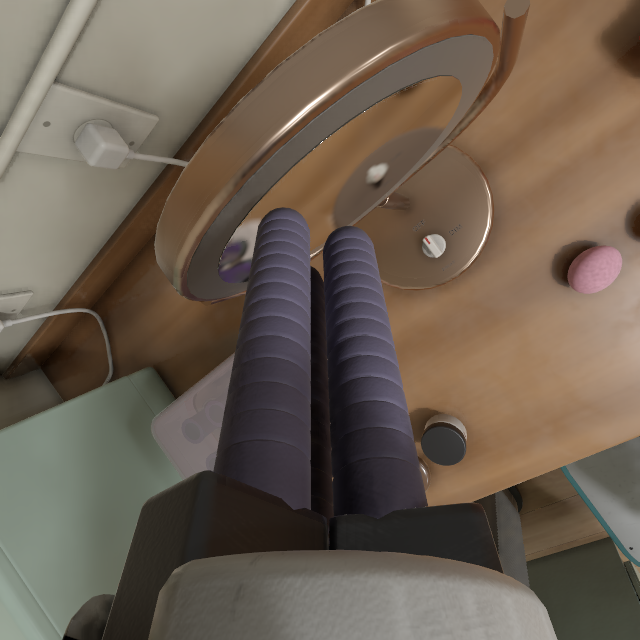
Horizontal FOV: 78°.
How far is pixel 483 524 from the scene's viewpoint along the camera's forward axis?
5.9 cm

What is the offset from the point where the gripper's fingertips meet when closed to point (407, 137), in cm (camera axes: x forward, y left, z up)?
(5.4, -4.6, 6.3)

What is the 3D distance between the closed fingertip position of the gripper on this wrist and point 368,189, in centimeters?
11.1

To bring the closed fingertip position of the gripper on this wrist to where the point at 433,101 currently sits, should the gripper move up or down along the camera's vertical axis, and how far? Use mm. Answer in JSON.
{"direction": "up", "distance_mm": 68}

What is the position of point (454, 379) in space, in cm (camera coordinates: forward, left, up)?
(46.0, -15.7, -6.9)

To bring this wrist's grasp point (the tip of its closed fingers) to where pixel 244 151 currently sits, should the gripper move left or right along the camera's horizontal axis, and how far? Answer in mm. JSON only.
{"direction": "left", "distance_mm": 20}

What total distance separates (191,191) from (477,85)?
0.152 m

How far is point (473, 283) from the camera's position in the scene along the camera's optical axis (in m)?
0.429

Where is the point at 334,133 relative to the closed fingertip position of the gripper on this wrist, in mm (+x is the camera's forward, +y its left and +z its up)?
(-3, -8, 38)

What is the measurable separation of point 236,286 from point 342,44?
5.82 inches

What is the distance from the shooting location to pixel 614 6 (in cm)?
33.8

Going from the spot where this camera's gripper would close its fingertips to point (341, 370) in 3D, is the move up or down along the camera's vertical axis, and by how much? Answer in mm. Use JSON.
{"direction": "down", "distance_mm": 37}

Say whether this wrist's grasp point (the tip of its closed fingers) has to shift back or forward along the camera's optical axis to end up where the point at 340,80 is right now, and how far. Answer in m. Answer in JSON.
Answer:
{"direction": "back", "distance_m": 0.024}

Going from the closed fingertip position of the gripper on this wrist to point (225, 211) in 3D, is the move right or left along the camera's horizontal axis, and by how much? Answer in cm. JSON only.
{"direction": "left", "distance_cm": 3.0}

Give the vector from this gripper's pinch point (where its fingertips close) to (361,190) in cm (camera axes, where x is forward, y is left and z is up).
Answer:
(8.6, -2.7, 4.7)

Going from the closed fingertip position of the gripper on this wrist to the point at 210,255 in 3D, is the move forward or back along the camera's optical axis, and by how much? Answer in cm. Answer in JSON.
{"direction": "forward", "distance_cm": 2.6}

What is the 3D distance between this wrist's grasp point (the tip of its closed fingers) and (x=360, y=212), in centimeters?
14.7

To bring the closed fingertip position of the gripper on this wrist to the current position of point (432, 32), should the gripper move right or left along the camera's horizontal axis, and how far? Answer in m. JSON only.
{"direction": "right", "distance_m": 0.038}

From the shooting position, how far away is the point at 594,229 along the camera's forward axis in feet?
1.243

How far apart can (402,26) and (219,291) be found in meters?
0.151
